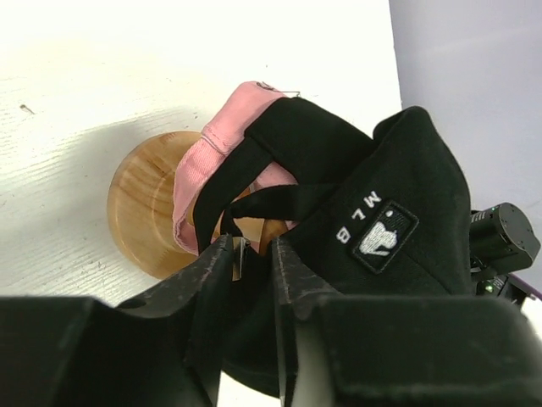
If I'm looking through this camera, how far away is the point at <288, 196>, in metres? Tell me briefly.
The point at <288, 196> has a depth from the camera of 0.151 m.
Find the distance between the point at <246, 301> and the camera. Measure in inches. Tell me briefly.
Measured from the camera, the point at <246, 301> is 6.1 in away.
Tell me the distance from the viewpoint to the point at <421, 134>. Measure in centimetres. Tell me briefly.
Seen from the camera, the point at <421, 134> lies at a depth of 15.5 cm.
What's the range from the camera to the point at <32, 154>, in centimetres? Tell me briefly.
Measured from the camera, the point at <32, 154> is 26.6 cm away.
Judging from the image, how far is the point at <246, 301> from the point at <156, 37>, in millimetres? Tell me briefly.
The straight-line distance between the point at <246, 301> and the point at <156, 37> is 286 mm.
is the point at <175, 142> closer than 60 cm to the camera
Yes.
